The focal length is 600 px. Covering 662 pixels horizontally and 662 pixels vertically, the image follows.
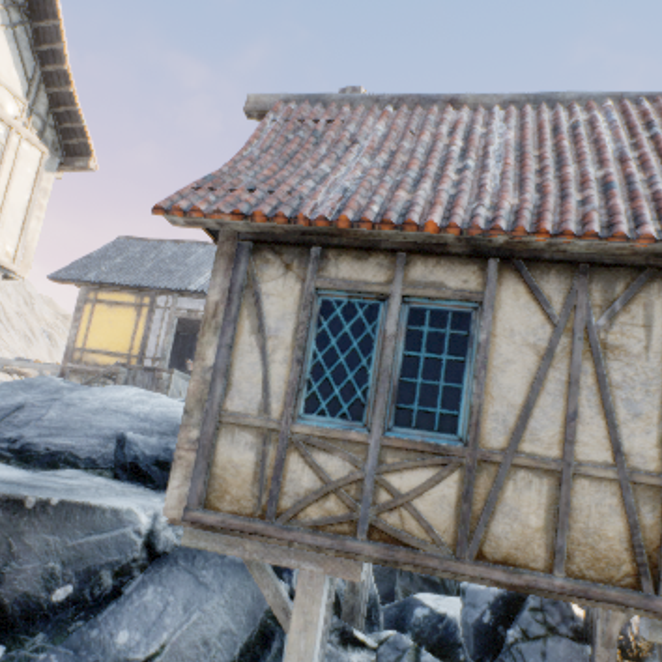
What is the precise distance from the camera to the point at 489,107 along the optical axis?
8.37 m

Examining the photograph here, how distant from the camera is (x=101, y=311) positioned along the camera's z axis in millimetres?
20341

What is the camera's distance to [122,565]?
20.8 feet

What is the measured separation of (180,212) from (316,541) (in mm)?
3463

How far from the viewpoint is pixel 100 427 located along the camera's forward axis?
8323mm

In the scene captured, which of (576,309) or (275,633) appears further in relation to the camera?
(275,633)

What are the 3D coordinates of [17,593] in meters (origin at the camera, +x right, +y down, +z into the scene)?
(-3.14, 2.64, 5.76)

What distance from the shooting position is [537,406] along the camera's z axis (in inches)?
208

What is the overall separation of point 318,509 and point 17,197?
37.0ft

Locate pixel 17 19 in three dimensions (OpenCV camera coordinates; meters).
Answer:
(-6.74, -6.65, 13.04)

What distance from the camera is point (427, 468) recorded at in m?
5.32

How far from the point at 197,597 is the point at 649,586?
4.46 metres

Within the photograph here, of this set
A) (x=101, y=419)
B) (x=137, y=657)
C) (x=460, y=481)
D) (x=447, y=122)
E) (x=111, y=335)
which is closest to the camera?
(x=460, y=481)

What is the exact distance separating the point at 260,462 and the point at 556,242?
131 inches

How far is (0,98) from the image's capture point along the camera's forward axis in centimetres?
1272

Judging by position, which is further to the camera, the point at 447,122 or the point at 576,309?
the point at 447,122

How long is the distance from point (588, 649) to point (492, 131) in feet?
22.5

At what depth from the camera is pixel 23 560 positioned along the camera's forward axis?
579 cm

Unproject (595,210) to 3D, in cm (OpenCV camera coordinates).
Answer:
(238, -107, 555)

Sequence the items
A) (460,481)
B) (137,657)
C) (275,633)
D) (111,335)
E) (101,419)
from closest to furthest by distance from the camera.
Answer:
(460,481)
(137,657)
(275,633)
(101,419)
(111,335)

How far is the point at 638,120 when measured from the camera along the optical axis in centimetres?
751

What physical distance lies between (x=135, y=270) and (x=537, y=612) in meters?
17.1

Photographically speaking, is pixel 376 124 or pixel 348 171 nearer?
pixel 348 171
